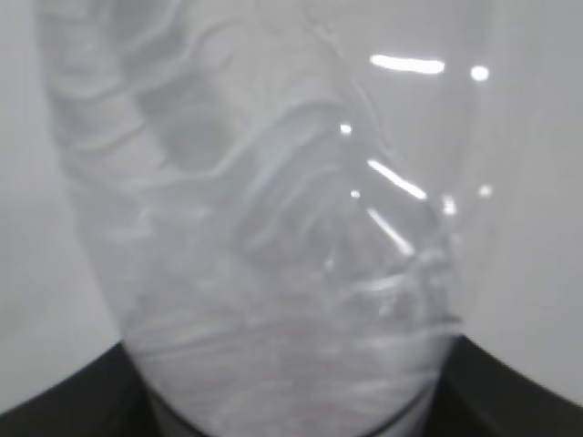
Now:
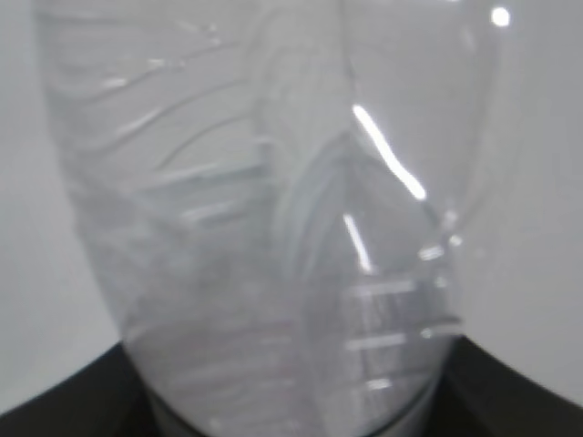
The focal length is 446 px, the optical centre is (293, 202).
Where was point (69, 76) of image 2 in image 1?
[107, 144]
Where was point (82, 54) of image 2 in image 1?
[110, 121]
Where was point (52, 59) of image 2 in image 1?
[89, 136]
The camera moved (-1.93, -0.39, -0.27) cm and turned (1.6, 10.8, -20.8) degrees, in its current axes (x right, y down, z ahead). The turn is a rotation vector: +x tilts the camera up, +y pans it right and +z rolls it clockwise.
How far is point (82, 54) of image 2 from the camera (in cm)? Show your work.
In image 1: (110, 121)
Lens distortion: small
With the camera's turn undone = (110, 121) rotated by (-1.6, -10.8, 20.8) degrees = (50, 46)
Shift in x = 50 - 82 = -32 px
Pixels from centre = 50 - 293 = -243 px
Depth = (focal length * move right - pixels from centre * move ahead) / shift = (446 * (-1.93) - (-243) * (-0.27)) / (-32) = (-860.78 - 65.61) / (-32) = -926.39 / (-32) = 28.9 cm
